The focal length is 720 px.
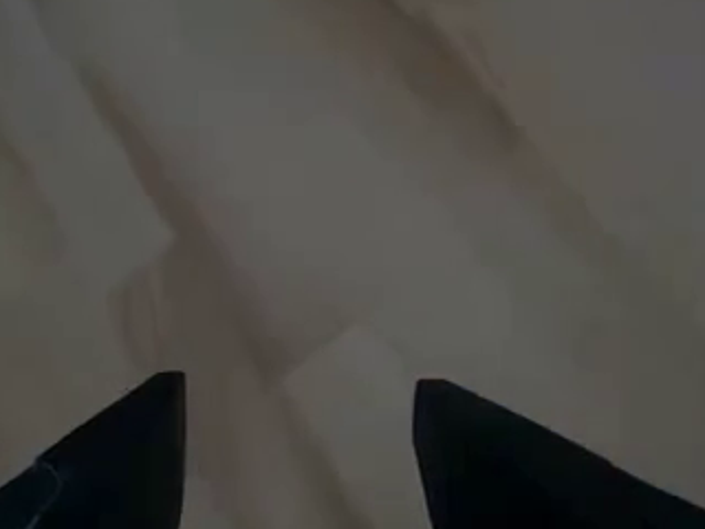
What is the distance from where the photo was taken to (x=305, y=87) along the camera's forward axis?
1.041 ft

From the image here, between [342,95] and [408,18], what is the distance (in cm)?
4.3

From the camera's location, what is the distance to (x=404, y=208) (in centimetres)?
29.5

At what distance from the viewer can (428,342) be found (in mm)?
280

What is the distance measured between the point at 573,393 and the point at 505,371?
0.078 feet

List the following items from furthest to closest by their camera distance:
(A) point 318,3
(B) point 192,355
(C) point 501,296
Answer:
(A) point 318,3, (B) point 192,355, (C) point 501,296

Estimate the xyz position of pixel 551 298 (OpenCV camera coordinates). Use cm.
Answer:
(7.1, 1.3, 27.5)

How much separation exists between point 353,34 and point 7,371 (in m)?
0.222

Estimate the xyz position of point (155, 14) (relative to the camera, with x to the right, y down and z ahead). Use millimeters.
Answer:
(-98, -124, 345)

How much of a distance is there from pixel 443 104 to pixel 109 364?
0.181 meters

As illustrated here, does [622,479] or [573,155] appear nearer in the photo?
[622,479]

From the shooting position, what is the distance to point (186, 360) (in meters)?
0.300

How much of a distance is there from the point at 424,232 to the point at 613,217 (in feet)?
0.221

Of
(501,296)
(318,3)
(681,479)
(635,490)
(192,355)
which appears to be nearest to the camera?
(635,490)

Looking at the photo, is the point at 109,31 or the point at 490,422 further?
the point at 109,31

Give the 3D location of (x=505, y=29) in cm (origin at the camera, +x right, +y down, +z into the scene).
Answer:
(6.0, -9.4, 30.3)

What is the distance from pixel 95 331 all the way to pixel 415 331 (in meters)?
0.143

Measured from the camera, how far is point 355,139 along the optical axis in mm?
306

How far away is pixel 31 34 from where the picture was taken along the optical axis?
361 millimetres

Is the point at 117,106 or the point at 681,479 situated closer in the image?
the point at 681,479

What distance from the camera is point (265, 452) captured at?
283 mm

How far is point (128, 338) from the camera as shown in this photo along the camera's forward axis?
30.8 centimetres

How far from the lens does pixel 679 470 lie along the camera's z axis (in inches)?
9.97
